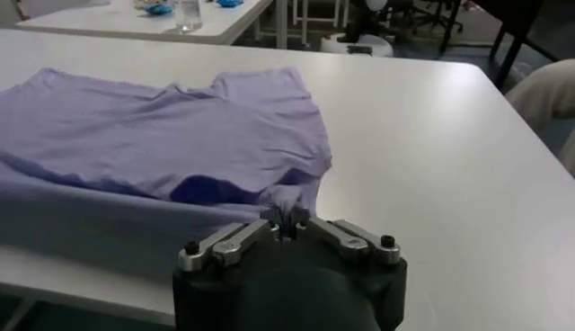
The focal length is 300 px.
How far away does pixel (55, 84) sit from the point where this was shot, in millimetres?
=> It's roughly 518 mm from the lens.
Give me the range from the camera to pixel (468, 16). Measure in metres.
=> The camera is 3.651 m from pixel (468, 16).
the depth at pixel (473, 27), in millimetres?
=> It's 3373 mm away.
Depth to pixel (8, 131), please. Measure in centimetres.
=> Roughly 40.2 cm.
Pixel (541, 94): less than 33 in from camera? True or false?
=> False
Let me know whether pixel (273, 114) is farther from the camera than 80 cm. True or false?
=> False
